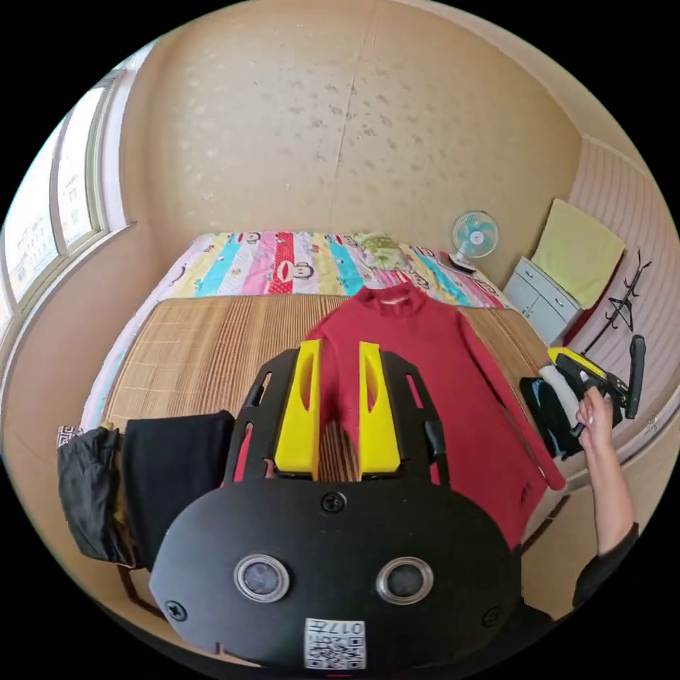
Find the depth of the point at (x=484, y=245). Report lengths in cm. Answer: 123.8
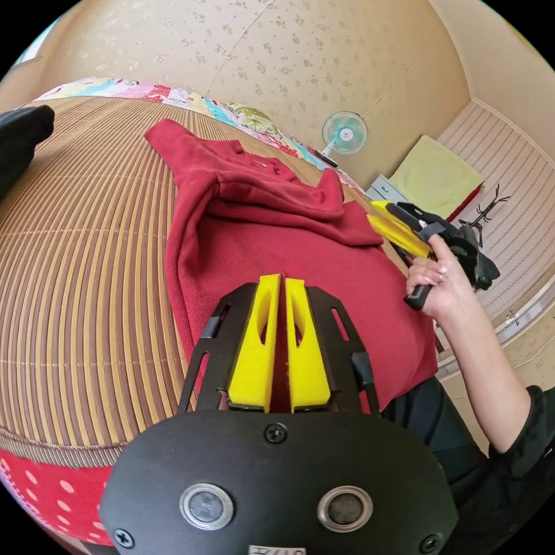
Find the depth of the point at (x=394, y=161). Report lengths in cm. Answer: 207.5
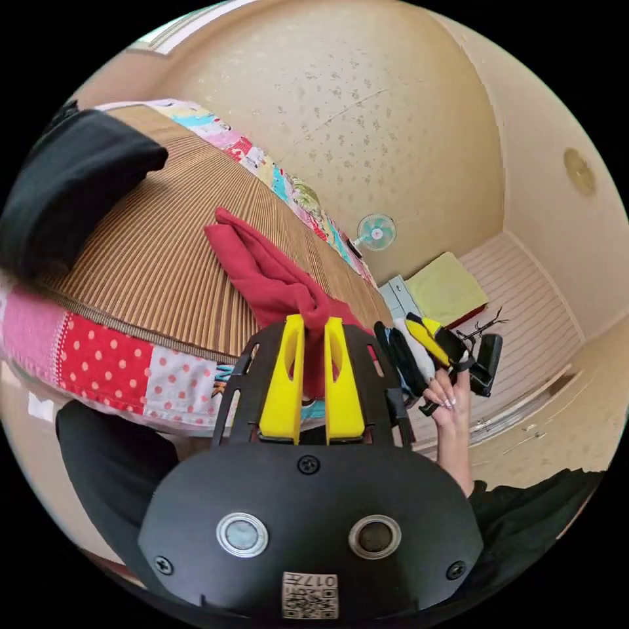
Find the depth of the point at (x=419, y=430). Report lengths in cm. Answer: 215.6
